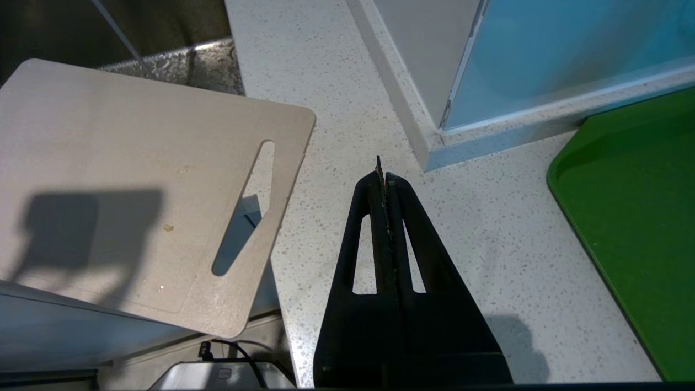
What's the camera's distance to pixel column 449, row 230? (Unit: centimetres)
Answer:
~35 centimetres
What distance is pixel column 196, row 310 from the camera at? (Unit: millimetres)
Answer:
~313 millimetres
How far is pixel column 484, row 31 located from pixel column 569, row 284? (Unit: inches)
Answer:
~9 inches
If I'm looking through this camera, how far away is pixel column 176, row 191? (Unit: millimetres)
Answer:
~361 millimetres
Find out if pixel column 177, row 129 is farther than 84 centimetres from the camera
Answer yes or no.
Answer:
no
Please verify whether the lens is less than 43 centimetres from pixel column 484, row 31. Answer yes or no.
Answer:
yes
